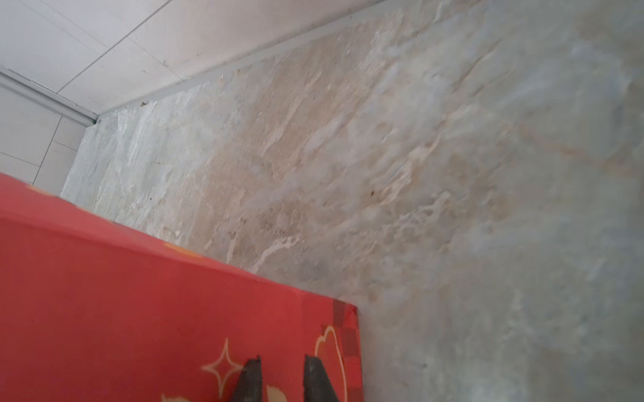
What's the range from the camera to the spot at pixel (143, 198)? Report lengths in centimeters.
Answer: Roughly 34.7 centimeters
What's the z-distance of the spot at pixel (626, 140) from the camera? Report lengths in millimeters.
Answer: Roughly 133 millimeters
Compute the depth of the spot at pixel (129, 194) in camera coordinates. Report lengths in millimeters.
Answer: Roughly 376 millimeters
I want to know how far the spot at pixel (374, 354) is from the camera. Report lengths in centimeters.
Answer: Roughly 15.4 centimeters
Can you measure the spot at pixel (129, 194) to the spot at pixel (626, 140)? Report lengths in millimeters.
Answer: Roughly 442 millimeters
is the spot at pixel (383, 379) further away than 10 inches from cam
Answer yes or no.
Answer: No
